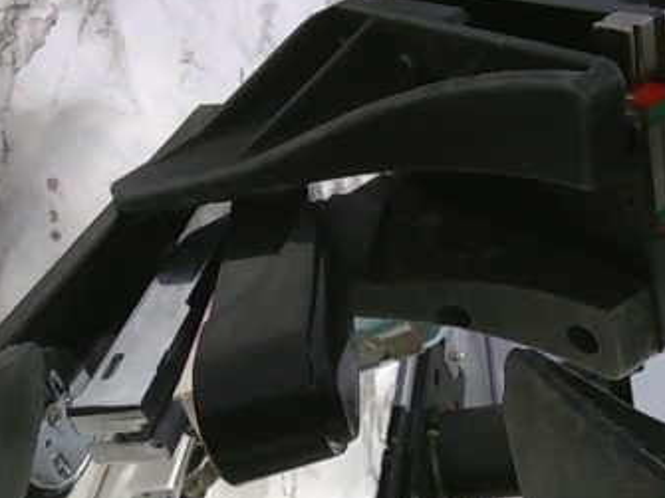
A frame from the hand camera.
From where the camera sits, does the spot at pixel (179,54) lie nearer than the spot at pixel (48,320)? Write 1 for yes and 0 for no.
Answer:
0
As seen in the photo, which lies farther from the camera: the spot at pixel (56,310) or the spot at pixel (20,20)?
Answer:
spot at pixel (20,20)
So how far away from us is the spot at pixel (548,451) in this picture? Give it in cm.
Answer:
12.5
